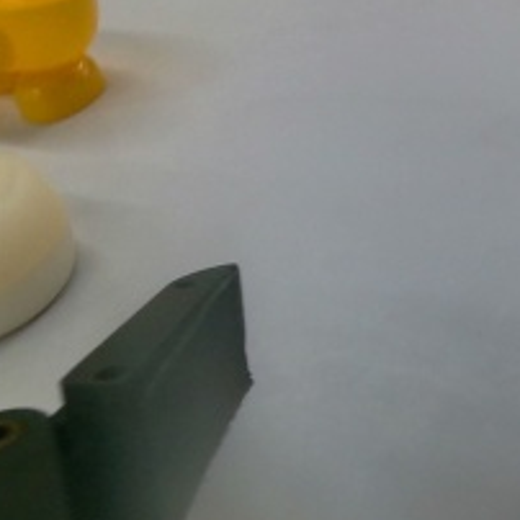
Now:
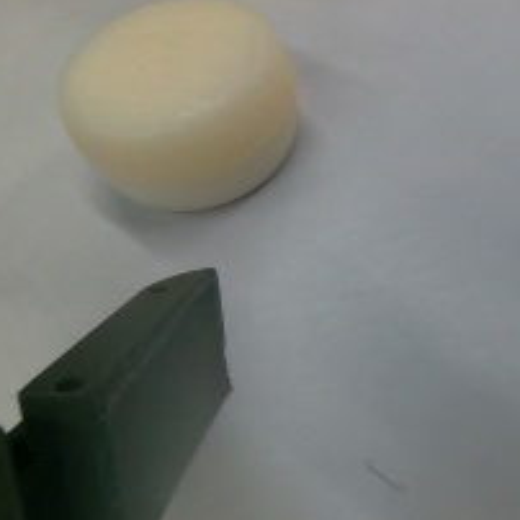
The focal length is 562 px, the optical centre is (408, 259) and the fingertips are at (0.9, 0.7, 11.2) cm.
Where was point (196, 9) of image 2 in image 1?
out of view
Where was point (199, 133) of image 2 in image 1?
out of view
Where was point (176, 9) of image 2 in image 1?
out of view
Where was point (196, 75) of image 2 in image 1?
out of view
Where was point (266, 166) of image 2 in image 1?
[43, 292]
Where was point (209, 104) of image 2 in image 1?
out of view
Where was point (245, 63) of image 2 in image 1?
[5, 194]
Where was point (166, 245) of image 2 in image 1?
out of view
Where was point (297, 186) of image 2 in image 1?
[84, 302]
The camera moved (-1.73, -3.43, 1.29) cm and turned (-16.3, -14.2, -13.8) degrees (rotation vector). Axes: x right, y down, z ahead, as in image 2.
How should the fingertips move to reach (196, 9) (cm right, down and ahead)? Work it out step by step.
Same point in image 1: out of view, so can't triangulate
Depth ≈ 17.2 cm
Right of the camera = (x − centre x) × depth ÷ focal length = (196 − 408) × 17.2 ÷ 562 = -6.5 cm
Down from the camera = (y − centre y) × depth ÷ focal length = (9 − 259) × 17.2 ÷ 562 = -7.7 cm
Offset = (right, down, depth) − fingertips = (-6.5, -7.7, 17.2) − (0.9, 0.7, 11.2) = (-7.4, -8.4, 6.0) cm
Is that point where the fingertips would close? no
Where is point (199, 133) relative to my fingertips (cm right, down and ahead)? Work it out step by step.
Same point in image 1: out of view, so can't triangulate
Depth ≈ 14.8 cm
Right of the camera = (x − centre x) × depth ÷ focal length = (199 − 408) × 14.8 ÷ 562 = -5.5 cm
Down from the camera = (y − centre y) × depth ÷ focal length = (133 − 259) × 14.8 ÷ 562 = -3.3 cm
Offset = (right, down, depth) − fingertips = (-5.5, -3.3, 14.8) − (0.9, 0.7, 11.2) = (-6.4, -4.0, 3.6) cm
Is that point where the fingertips would close? no
